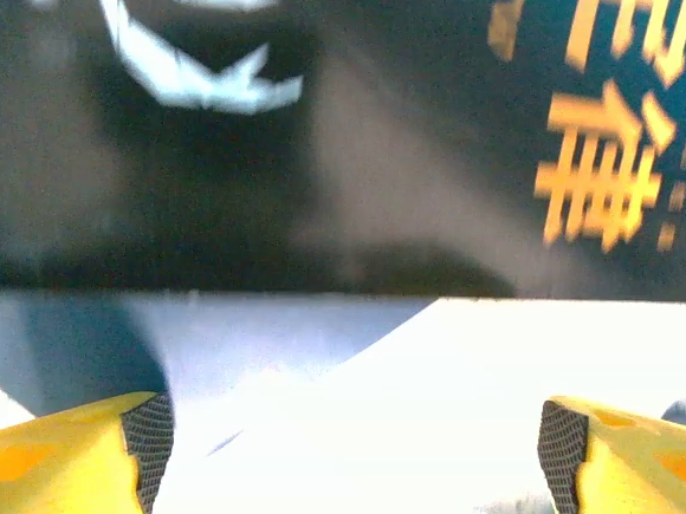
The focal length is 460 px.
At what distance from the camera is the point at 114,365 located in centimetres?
9.7

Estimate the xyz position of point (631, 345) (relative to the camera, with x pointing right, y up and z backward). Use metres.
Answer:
(0.089, -0.027, -0.141)

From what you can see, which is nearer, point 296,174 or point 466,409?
point 296,174

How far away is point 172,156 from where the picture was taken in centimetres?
6.6

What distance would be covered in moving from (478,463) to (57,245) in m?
0.129

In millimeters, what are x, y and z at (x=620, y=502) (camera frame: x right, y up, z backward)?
(40, -36, -67)

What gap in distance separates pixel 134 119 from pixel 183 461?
0.280 ft

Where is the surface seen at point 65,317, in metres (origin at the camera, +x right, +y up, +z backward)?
(-0.054, -0.012, -0.090)

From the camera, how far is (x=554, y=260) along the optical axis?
0.088m

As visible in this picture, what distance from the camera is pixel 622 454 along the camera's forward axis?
66 millimetres

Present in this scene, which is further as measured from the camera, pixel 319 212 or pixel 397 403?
pixel 397 403

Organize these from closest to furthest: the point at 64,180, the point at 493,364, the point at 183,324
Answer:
1. the point at 64,180
2. the point at 183,324
3. the point at 493,364

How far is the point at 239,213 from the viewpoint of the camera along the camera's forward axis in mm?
71

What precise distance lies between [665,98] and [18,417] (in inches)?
5.62

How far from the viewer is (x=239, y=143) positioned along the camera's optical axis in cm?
6.8

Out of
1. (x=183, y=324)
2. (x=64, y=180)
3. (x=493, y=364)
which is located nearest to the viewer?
(x=64, y=180)

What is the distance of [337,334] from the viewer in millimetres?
112

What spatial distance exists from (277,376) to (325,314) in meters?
0.019

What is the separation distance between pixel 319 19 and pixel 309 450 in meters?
0.103

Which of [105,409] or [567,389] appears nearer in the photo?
[105,409]

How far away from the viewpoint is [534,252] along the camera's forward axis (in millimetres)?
86

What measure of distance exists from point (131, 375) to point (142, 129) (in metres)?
0.059

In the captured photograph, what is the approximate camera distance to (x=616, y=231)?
0.293 ft
